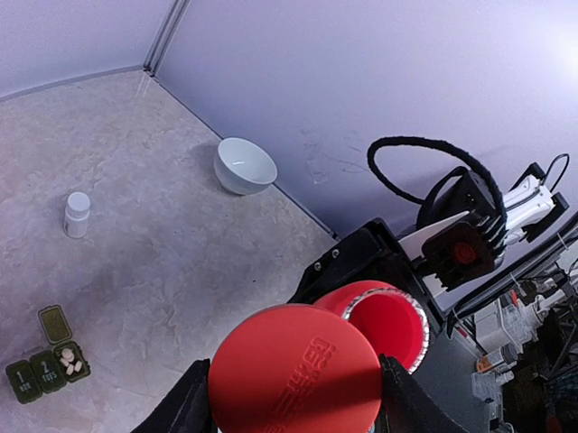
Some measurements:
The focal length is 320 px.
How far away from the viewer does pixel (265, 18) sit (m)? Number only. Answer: 0.594
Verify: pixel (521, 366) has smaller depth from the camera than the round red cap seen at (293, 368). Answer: no
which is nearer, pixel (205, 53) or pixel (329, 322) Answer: pixel (329, 322)
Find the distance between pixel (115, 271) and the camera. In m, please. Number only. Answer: 0.359
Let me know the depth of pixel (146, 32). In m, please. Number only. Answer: 0.629
